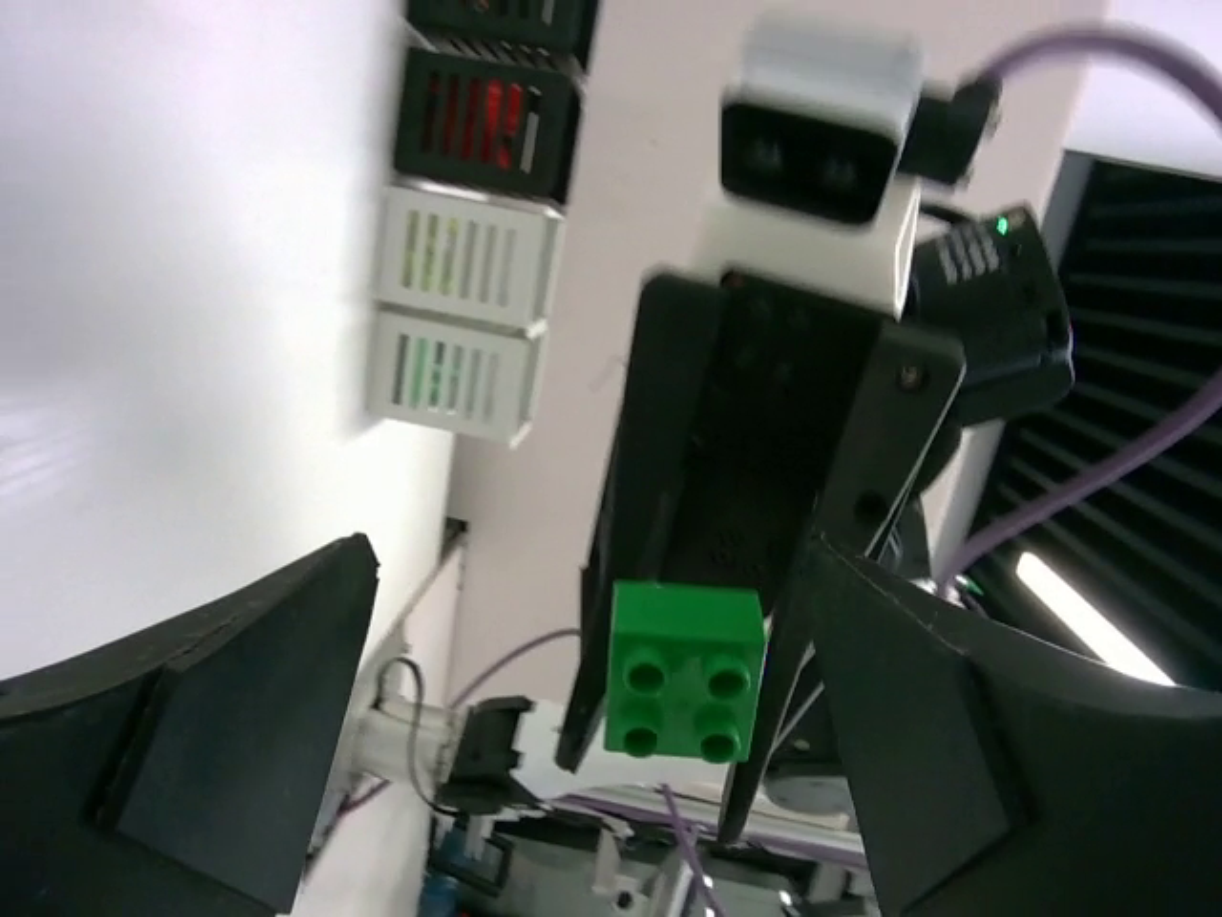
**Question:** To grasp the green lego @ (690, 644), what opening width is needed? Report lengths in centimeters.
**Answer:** ~3.1 centimeters

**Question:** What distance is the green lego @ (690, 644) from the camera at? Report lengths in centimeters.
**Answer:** ~15.2 centimeters

